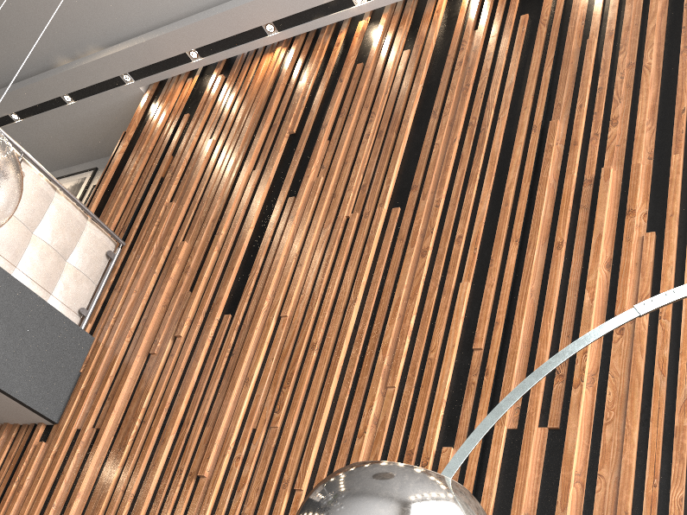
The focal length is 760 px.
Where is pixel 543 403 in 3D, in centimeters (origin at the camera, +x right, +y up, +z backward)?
(80, -58, -296)

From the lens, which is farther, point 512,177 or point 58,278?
point 58,278

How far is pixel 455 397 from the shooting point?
3.18 meters

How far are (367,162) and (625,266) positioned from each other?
1815 mm

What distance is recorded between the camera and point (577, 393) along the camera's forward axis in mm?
2870

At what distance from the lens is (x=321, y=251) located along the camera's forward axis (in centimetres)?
421

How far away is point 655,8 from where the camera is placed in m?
4.09

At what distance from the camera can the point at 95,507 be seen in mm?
3822

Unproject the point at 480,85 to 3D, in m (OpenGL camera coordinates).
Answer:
(0.76, 0.93, -4.44)

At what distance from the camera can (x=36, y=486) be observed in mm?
4144

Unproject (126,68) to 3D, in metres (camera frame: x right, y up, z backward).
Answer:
(-1.74, 1.48, -6.50)

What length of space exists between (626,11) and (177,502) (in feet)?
11.2

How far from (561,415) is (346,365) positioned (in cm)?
111

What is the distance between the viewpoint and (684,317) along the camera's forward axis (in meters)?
2.88

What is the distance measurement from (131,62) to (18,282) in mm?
2640

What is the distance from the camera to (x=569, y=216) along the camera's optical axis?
3.50 m

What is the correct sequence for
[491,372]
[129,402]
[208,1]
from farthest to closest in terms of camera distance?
[208,1] > [129,402] > [491,372]

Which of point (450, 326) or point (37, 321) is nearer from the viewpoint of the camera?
point (450, 326)

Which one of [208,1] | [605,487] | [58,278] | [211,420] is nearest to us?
[605,487]

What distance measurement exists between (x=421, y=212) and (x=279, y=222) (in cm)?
99

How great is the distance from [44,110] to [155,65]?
144 centimetres

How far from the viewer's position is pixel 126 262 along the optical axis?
5138 millimetres
